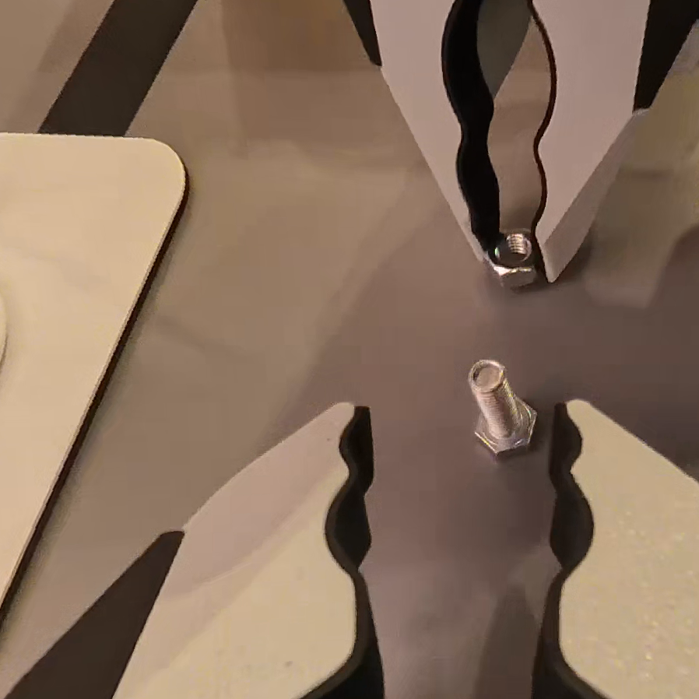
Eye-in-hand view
**Quick check: how far is the silver bolt at x=498, y=412 from the nut at x=514, y=258? [cm]**
roughly 6.1 centimetres

**Estimate the camera's range to the nut at x=514, y=258. [cm]**
roughly 19.9 centimetres

**Tell me the distance from the viewpoint to the silver bolt at x=498, y=412. [cm]**
roughly 15.9 centimetres

**Distance between the white board at x=32, y=377 and the spot at pixel x=322, y=623 please
[cm]**
roughly 21.0 centimetres

**What's the depth to the white board at x=32, y=377? [cm]**
roughly 25.3 centimetres

**Is the gap between the camera and the spot at pixel x=87, y=38 smaller than 50 centimetres?**
yep

**Looking at this photo, what's the depth of the spot at pixel x=240, y=89? [cm]**
roughly 29.5 centimetres

